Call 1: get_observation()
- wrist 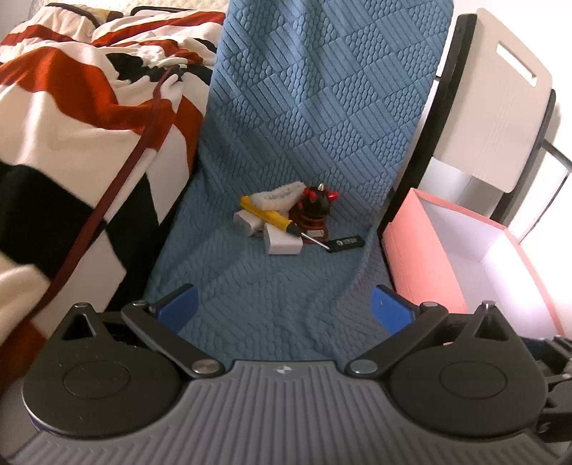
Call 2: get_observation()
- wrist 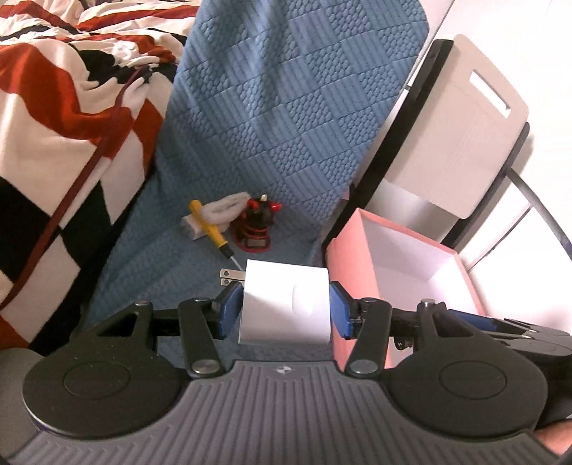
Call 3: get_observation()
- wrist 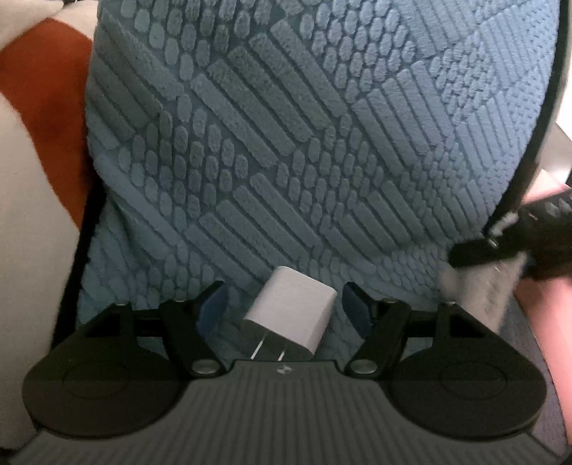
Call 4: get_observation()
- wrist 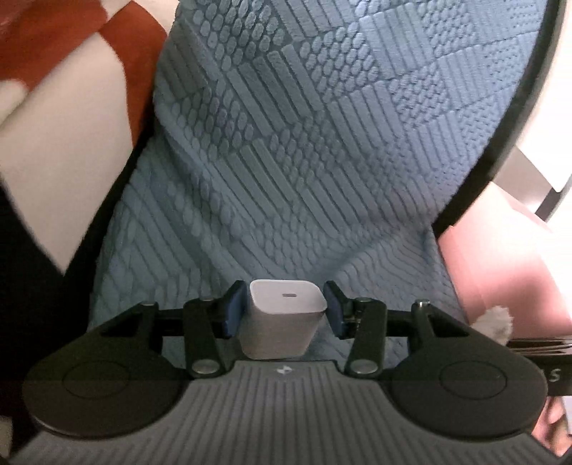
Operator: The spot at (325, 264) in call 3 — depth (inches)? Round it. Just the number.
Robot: 8
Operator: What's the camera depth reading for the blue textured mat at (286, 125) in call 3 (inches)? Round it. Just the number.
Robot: 6
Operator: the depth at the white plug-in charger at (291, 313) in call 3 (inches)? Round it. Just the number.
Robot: 5
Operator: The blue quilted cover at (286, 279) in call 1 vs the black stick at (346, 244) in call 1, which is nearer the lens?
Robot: blue quilted cover
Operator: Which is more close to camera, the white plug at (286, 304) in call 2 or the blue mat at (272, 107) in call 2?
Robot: white plug
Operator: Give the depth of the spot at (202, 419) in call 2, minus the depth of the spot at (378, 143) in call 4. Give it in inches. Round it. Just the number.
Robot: -9
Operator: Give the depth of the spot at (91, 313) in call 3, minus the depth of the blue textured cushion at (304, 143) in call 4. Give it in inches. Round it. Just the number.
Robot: -6
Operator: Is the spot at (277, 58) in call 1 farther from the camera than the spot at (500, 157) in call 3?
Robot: Yes.
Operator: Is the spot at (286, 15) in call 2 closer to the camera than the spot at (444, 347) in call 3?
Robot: No.
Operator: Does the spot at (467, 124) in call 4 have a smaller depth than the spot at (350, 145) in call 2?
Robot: Yes.
